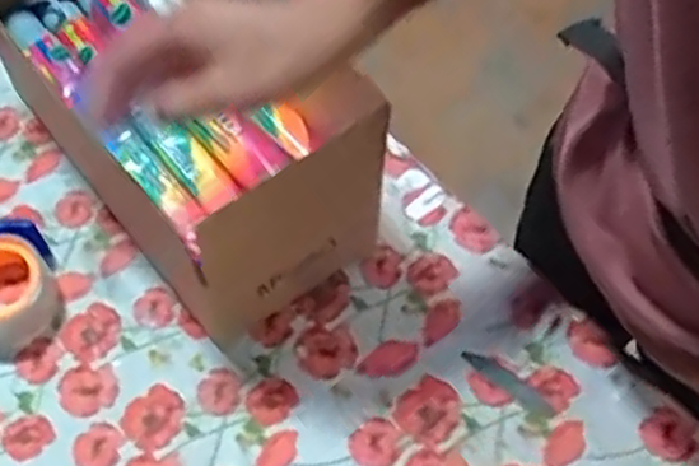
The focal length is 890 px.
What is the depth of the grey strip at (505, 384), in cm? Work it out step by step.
Edge pixels: (466, 351), (552, 417)
Real size ≈ 8.5 cm
Size in the image = sqrt((552 - 466)^2 + (417 - 351)^2) = 108 px
Depth = focal length * real size / size in the image = 890 * 8.5 / 108 = 70.0 cm
